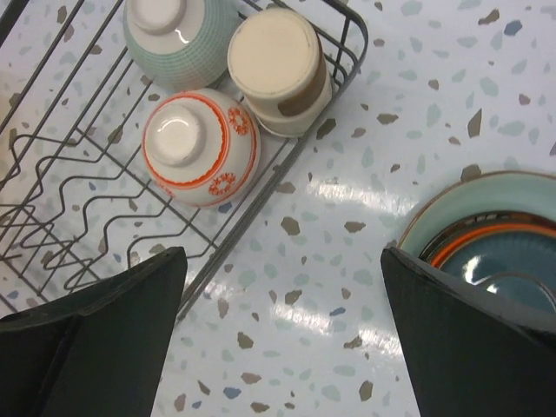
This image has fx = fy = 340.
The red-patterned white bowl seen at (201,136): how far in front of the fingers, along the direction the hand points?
13.8 cm from the fingertips.

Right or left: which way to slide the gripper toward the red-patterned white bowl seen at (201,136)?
The answer is left.

